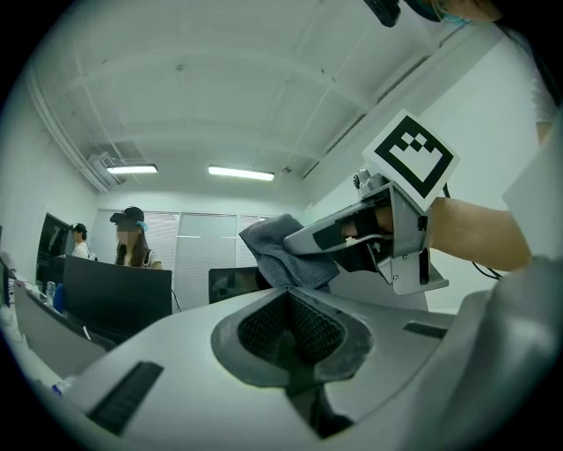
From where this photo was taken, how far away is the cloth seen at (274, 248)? 157 mm
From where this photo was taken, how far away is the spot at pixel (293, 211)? 3304 mm
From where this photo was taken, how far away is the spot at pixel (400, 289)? 90 mm
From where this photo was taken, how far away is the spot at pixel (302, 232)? 132 mm
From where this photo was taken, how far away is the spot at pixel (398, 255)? 90 mm
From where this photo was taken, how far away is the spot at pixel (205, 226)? 2454 mm
